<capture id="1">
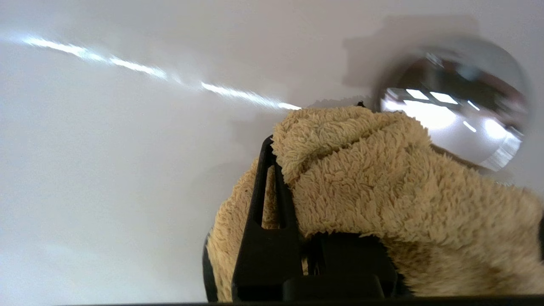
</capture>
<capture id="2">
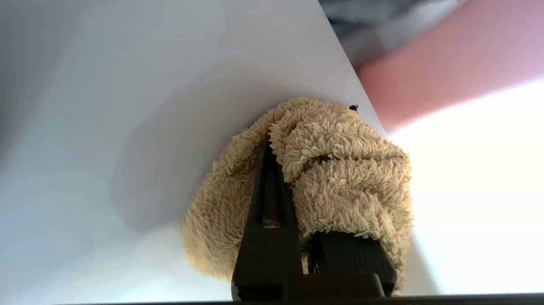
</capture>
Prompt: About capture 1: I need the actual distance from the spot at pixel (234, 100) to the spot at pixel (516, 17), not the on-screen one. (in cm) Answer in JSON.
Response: {"estimate_cm": 14}

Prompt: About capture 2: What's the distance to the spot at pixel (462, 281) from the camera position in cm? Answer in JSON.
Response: {"estimate_cm": 20}

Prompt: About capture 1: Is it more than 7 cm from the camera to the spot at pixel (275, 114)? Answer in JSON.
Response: {"estimate": true}

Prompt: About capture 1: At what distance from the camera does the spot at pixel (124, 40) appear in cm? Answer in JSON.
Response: {"estimate_cm": 13}

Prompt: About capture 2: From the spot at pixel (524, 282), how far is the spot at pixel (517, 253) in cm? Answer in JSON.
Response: {"estimate_cm": 2}

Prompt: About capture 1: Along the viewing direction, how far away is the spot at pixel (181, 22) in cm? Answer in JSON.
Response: {"estimate_cm": 13}

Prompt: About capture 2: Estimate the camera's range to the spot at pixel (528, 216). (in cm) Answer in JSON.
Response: {"estimate_cm": 21}

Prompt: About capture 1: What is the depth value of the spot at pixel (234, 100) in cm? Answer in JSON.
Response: {"estimate_cm": 14}

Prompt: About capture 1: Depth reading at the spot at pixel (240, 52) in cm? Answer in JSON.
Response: {"estimate_cm": 13}

